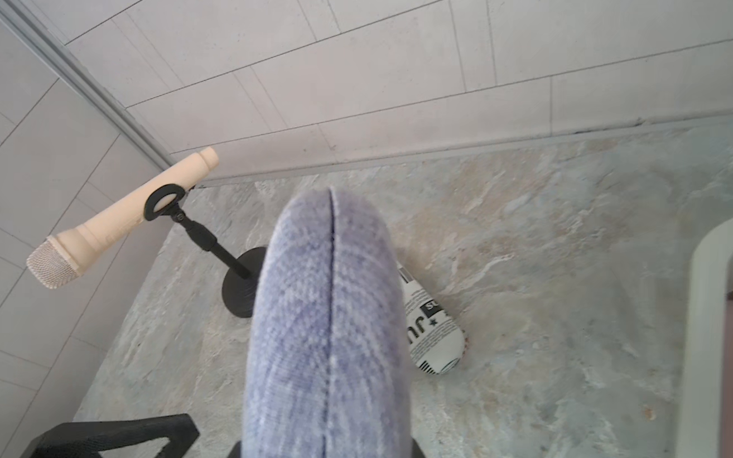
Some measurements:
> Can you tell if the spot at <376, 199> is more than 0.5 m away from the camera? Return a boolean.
true
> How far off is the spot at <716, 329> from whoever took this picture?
Around 0.218 m.
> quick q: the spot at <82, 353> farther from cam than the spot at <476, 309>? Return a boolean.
true
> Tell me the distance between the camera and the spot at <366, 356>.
Around 0.067 m.
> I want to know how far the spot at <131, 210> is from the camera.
0.400 m, roughly.
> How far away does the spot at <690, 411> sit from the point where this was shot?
That's 0.205 m.
